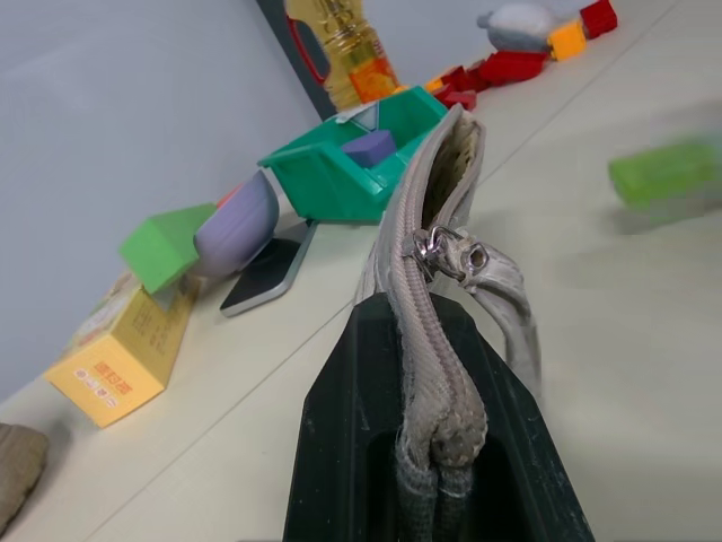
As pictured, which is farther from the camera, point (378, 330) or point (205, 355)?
point (205, 355)

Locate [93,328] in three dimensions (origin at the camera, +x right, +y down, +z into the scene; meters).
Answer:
(-0.209, 0.042, 0.346)

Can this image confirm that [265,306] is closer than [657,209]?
No

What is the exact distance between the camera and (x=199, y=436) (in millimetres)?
256

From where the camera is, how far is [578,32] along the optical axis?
487 millimetres

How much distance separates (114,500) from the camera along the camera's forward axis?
0.803ft

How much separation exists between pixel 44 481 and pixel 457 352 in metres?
0.363

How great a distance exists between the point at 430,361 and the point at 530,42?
0.565m

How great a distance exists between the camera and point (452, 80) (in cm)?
59.1

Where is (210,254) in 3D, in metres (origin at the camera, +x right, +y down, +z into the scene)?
(-0.135, -0.017, 0.400)

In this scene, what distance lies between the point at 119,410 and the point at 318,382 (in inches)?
12.65

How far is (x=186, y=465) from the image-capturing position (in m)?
0.238

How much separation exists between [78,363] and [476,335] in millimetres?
332

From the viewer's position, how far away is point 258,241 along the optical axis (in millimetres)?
424

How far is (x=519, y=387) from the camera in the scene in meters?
0.064

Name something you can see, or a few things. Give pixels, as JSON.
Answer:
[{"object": "flat grey woven-cloth grid pouch", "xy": [434, 191]}]

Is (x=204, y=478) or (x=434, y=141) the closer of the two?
(x=434, y=141)

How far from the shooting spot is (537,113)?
39.7 centimetres
